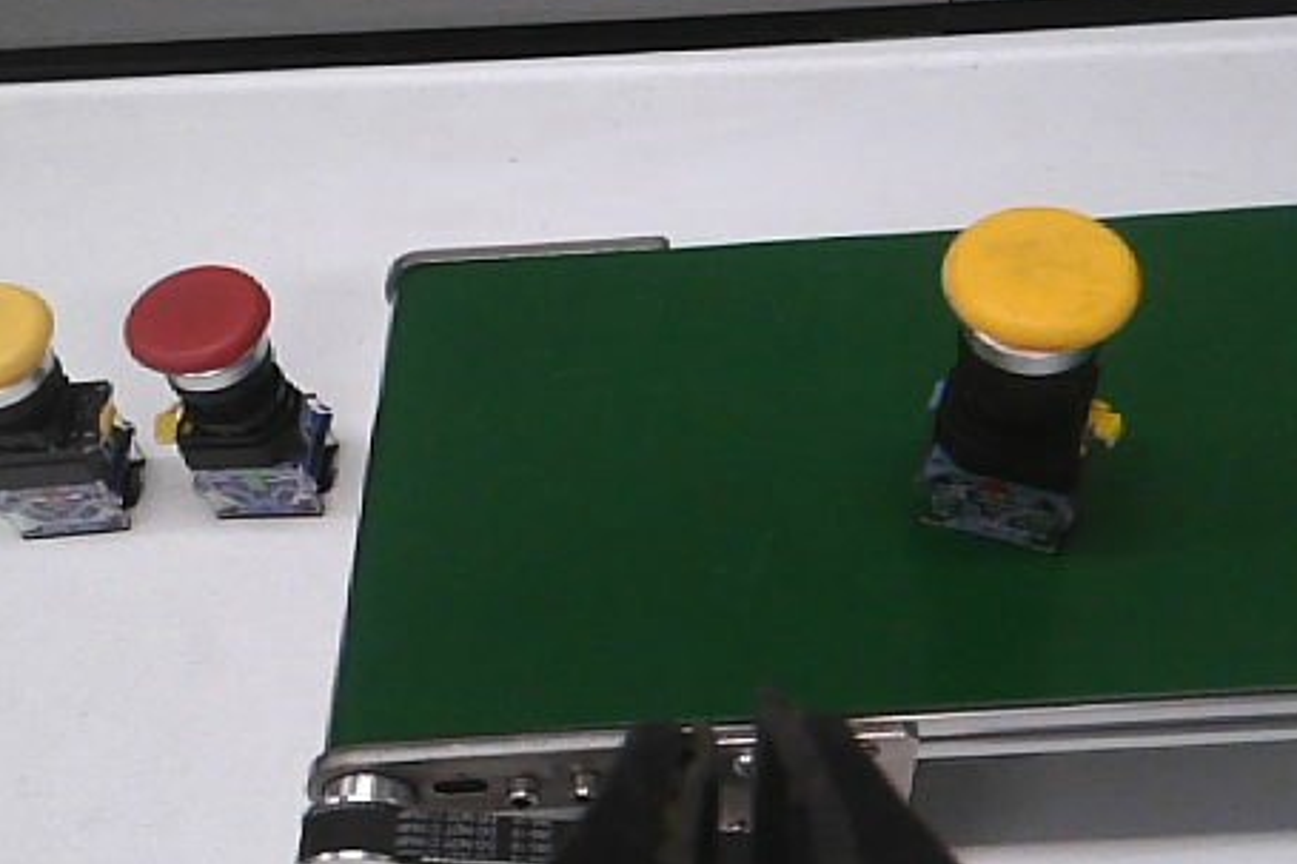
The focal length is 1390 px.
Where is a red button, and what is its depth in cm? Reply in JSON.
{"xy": [198, 320], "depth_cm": 37.7}
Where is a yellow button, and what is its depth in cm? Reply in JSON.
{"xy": [1033, 278], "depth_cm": 28.1}
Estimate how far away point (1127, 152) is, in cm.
51.2
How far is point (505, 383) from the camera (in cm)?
36.7
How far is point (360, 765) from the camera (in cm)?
30.0
